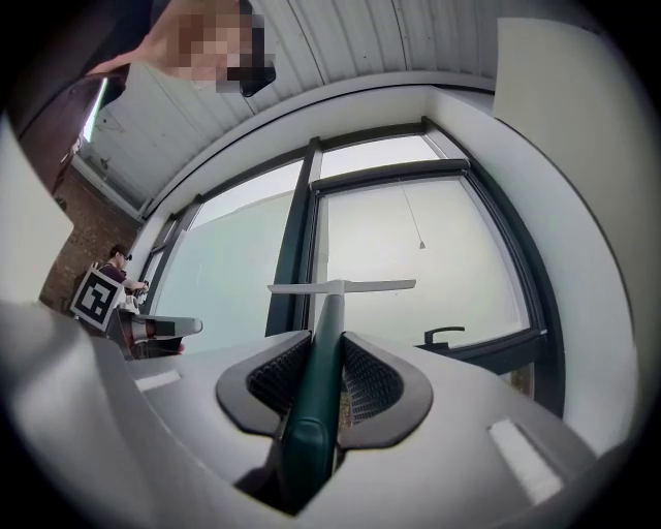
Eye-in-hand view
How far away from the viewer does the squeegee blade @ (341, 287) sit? roughly 0.163 m
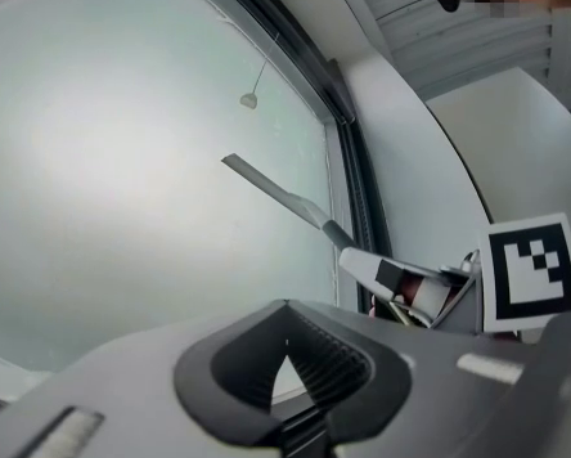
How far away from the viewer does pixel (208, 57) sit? roughly 0.255 m
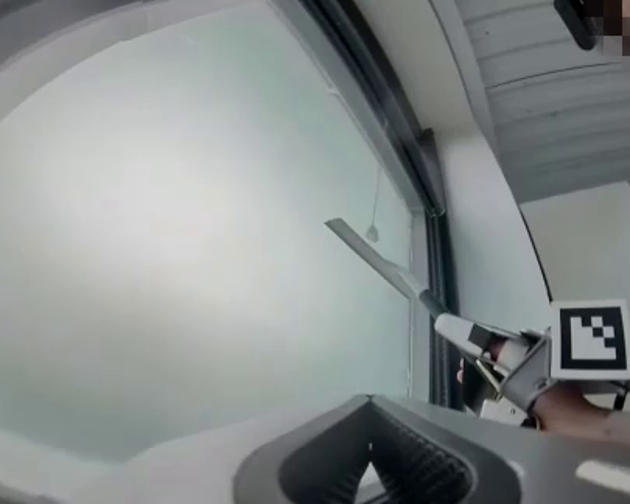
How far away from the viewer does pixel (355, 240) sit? roughly 0.312 m
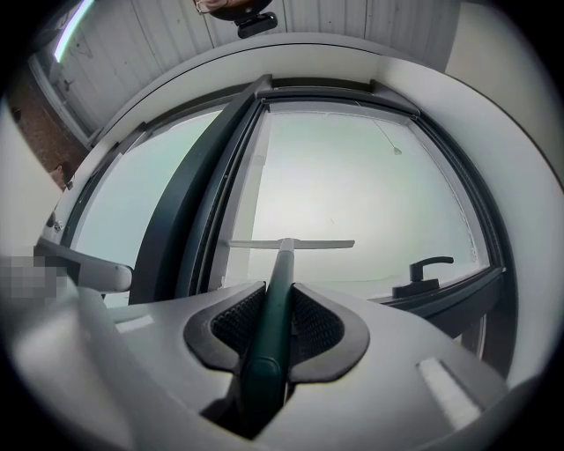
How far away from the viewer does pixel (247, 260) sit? roughly 0.250 m
